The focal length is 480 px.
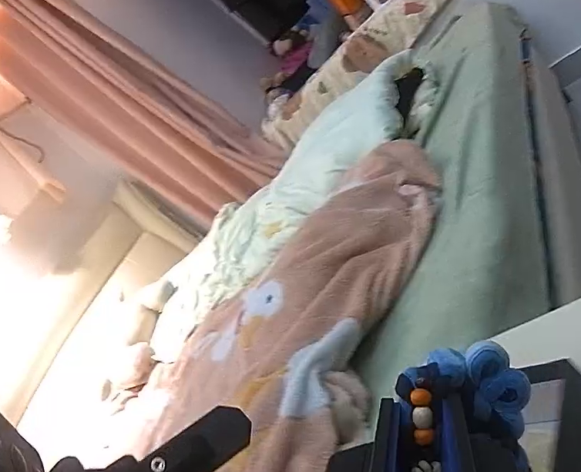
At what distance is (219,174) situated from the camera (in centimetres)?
228.5

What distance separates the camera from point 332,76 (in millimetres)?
1862

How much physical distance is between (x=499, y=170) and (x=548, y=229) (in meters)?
0.139

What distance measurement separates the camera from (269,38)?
7.482ft

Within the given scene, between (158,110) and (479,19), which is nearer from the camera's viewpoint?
(479,19)

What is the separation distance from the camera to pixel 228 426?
0.531 feet

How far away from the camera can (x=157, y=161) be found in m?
2.365

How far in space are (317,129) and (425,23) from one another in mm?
811

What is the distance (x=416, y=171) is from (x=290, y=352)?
31.4 centimetres

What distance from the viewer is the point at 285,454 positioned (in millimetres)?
379

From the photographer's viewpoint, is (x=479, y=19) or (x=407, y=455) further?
(x=479, y=19)

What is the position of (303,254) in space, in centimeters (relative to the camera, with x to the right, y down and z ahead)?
(1.6, 2.4, 60.9)

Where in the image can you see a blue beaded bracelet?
(428, 453)

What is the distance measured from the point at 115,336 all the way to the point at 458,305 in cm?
155.1

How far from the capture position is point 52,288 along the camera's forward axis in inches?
85.84

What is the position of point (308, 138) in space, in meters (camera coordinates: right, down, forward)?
(0.037, -0.229, 1.114)

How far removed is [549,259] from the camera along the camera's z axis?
57.6cm
